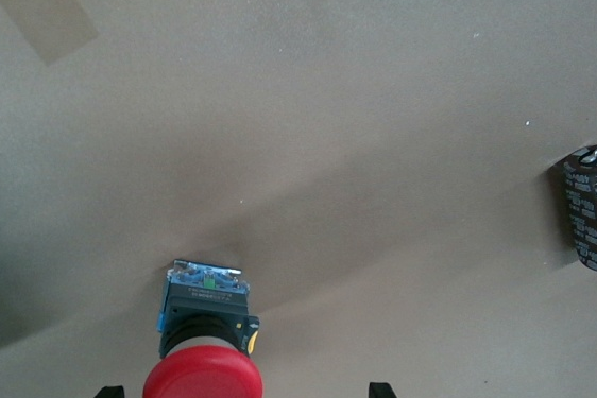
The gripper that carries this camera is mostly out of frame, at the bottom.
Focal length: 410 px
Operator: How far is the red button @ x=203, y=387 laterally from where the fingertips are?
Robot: 1.2 cm to the left
